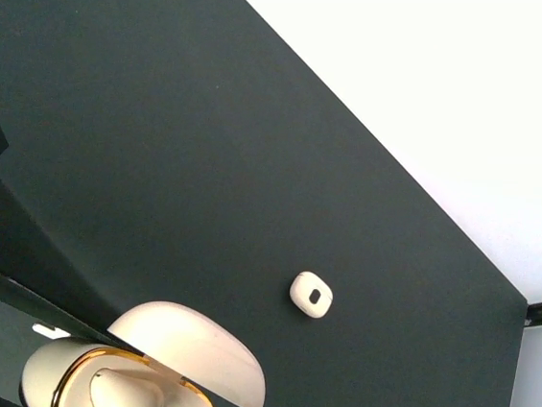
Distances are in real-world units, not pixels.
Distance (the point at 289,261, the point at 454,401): 31.4 cm
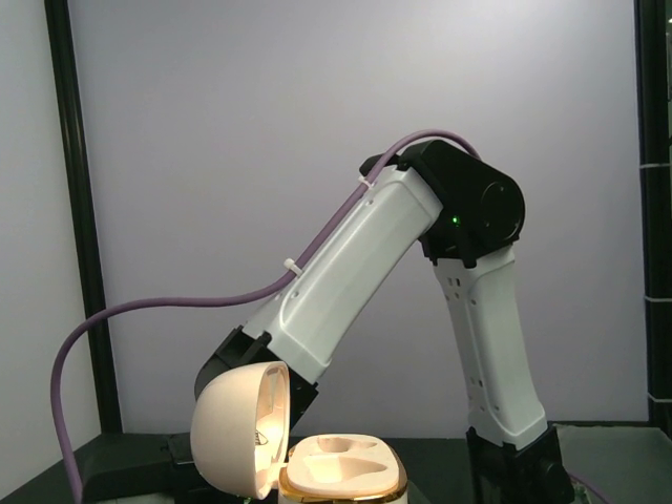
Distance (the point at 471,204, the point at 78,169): 82.1 cm
